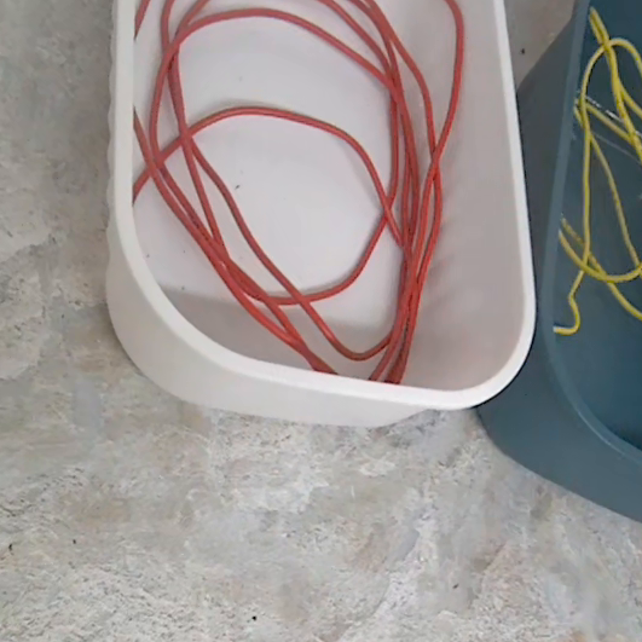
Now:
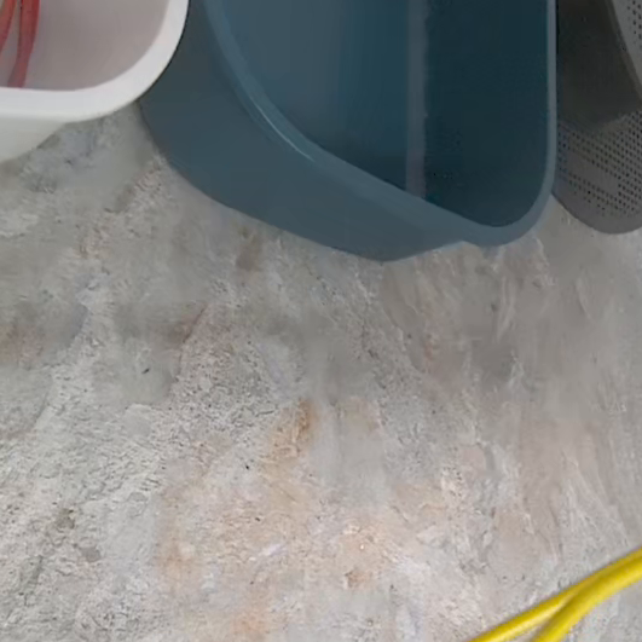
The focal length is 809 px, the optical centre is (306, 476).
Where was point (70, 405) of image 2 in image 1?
[399, 603]
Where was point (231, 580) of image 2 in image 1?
out of view
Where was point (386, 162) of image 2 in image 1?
out of view
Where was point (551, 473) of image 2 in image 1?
out of view
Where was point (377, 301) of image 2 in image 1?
out of view
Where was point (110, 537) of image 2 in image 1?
out of view
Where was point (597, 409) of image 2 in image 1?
out of view
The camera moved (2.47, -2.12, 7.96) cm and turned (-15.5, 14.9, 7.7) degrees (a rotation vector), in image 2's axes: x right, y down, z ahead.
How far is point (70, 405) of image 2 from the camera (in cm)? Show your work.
In image 1: (399, 603)
Lens distortion: small, but non-square pixels can throw off triangulation
Depth by eye ≈ 25.3 cm
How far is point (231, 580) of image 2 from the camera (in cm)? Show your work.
In image 1: out of view, so can't triangulate
Depth by eye ≈ 28.5 cm
